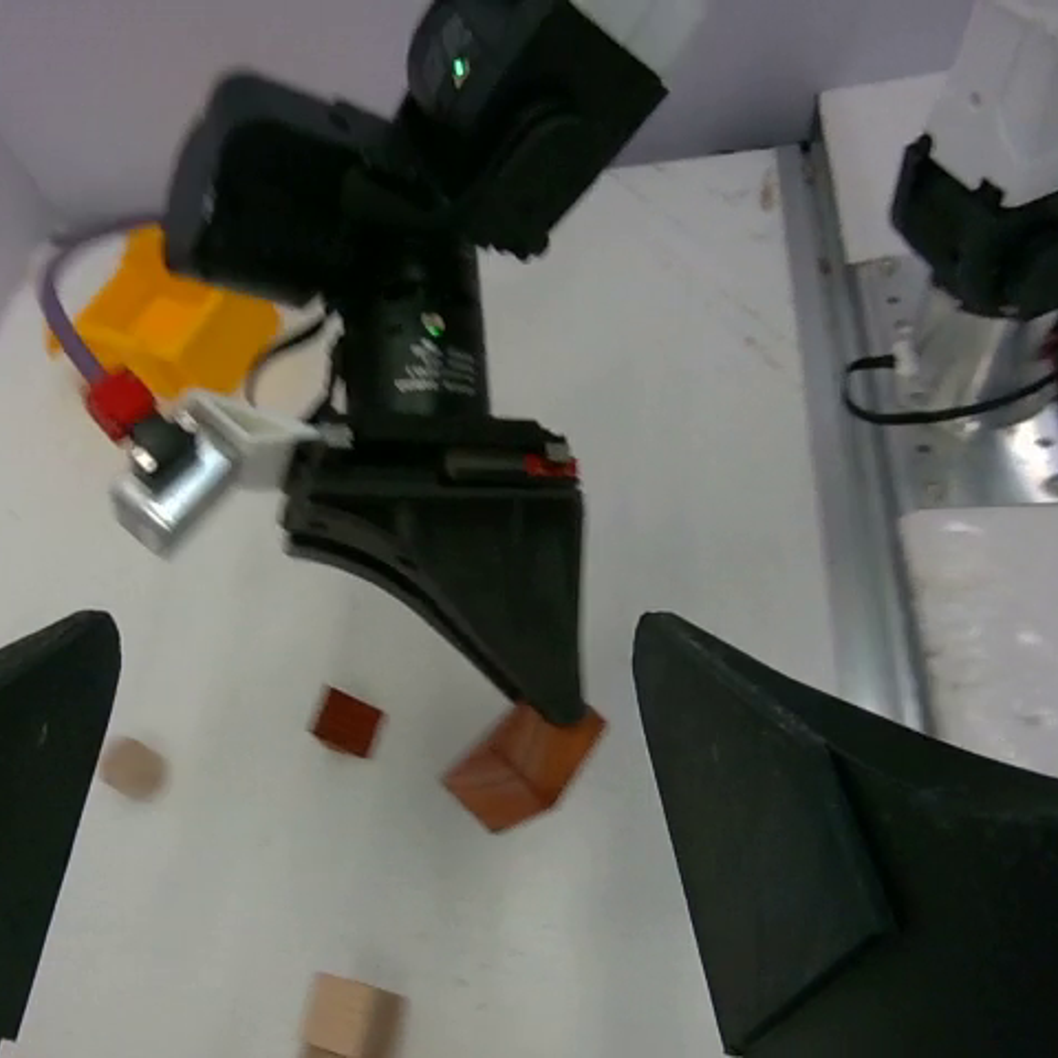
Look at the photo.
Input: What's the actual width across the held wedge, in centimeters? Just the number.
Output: 3.1
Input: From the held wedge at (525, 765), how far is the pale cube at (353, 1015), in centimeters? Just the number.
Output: 18.5
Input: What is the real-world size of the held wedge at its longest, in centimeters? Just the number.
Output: 4.4
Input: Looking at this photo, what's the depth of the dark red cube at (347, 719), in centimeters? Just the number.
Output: 49.8
